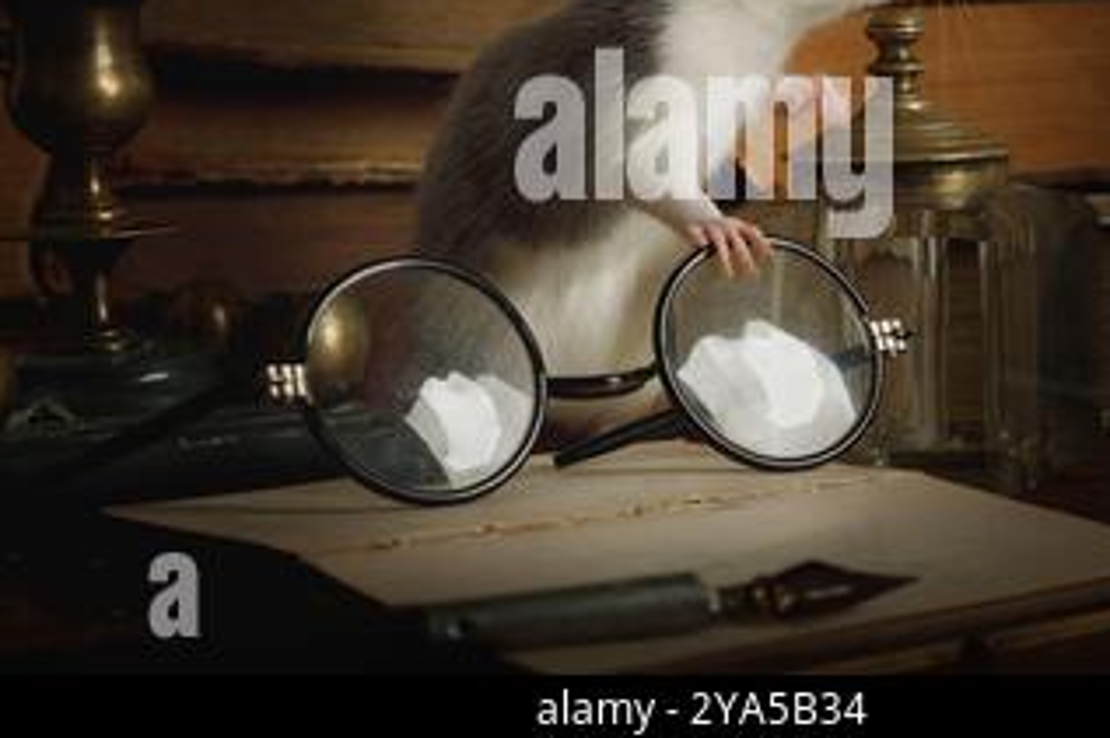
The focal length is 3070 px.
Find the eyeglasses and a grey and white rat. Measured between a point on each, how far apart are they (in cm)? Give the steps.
Eyeglasses: at (491, 386), depth ≈ 63.5 cm
Grey and white rat: at (677, 29), depth ≈ 68.5 cm
Offset across the image ≈ 8.5 cm
Depth offset = 68.5 − 63.5 = 5.0 cm
Total distance = √(offset across the image² + depth offset²) = √(8.5² + 5.0²) = 9.9 cm
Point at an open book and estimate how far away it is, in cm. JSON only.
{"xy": [705, 540], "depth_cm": 59.0}
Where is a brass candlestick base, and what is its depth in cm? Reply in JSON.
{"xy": [82, 141], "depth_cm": 66.1}
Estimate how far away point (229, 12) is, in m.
0.744
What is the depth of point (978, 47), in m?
0.772
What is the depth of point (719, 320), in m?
0.653
